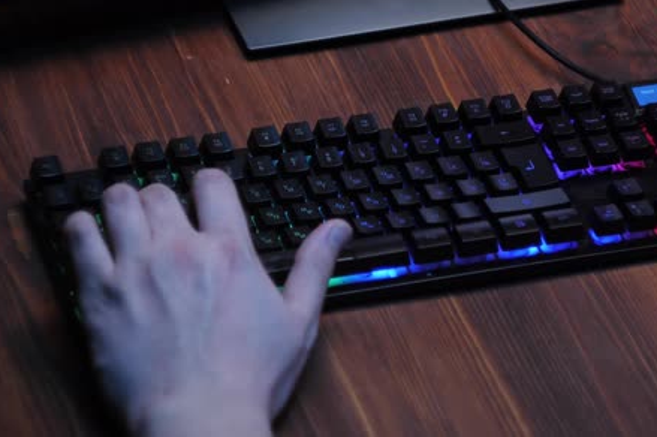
Q: What's the z-distance of the mechanical keyboard at column 485, row 184 from the camera?
A: 90.9 centimetres.
Q: distance camera the keyboard key at column 527, row 202
A: 90.0 centimetres.
